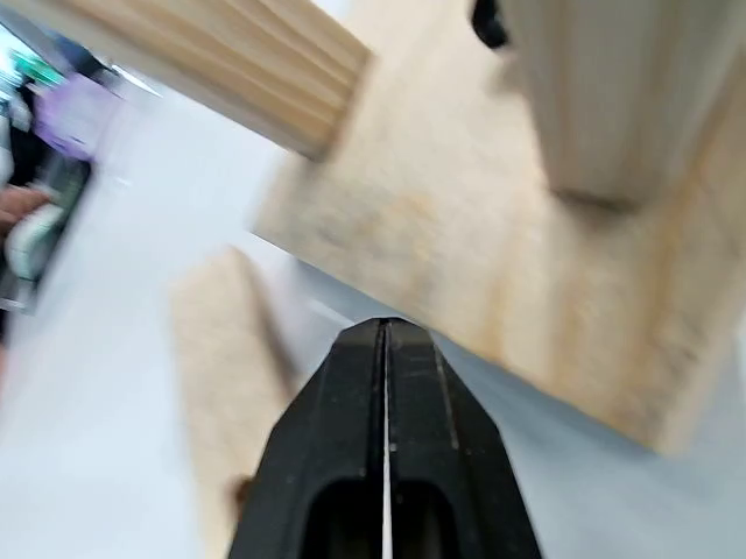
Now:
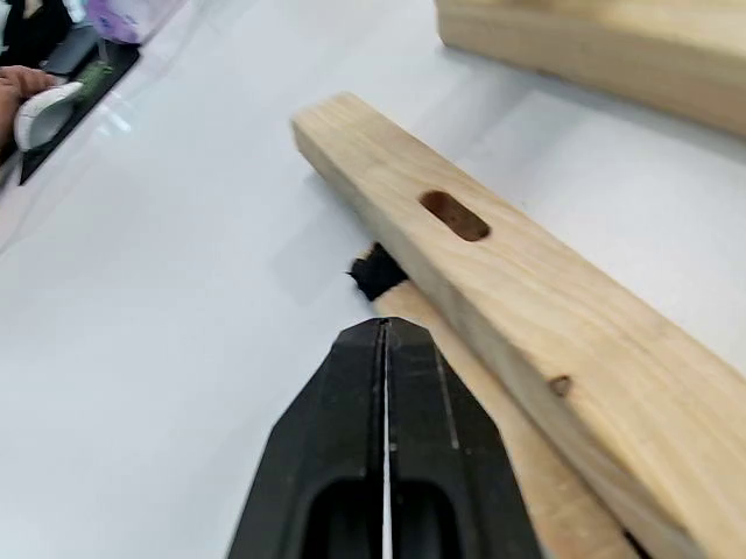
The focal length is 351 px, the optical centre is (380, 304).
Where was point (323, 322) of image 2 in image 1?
out of view
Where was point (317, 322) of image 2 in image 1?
out of view
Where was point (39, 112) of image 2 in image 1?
[26, 247]
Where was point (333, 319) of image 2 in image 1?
out of view
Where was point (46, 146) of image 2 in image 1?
[39, 275]
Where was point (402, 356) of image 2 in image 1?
on the gripper
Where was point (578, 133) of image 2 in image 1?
hidden
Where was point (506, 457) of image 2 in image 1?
on the gripper
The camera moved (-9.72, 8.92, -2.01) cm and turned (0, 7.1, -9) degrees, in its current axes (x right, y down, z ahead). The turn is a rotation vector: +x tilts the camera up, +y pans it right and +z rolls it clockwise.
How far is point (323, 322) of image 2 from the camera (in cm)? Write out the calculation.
Same point in image 1: out of view, so can't triangulate
Depth: about 14.5 cm
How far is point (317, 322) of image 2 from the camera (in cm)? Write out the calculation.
Same point in image 1: out of view, so can't triangulate
Depth: about 14.6 cm
